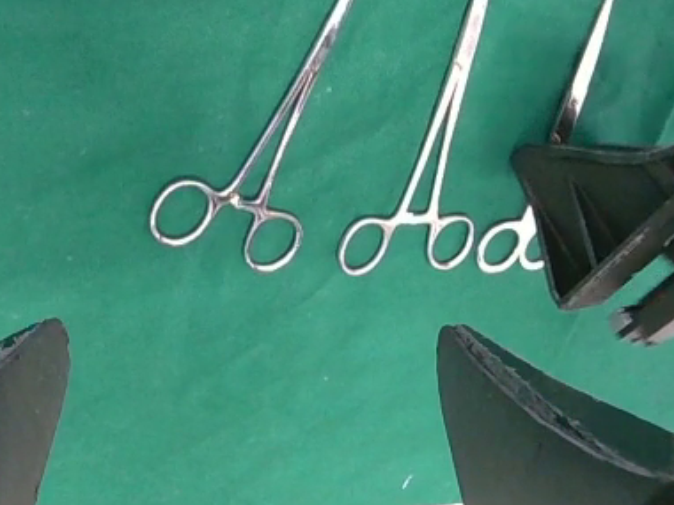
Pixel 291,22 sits 24 cm from the camera.
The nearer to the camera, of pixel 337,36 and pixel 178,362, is pixel 337,36.
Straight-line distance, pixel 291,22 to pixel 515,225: 16 cm.
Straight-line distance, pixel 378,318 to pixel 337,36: 14 cm.
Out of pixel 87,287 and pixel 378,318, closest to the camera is pixel 87,287.
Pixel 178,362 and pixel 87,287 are 6 cm apart.
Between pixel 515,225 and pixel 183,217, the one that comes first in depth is pixel 183,217.
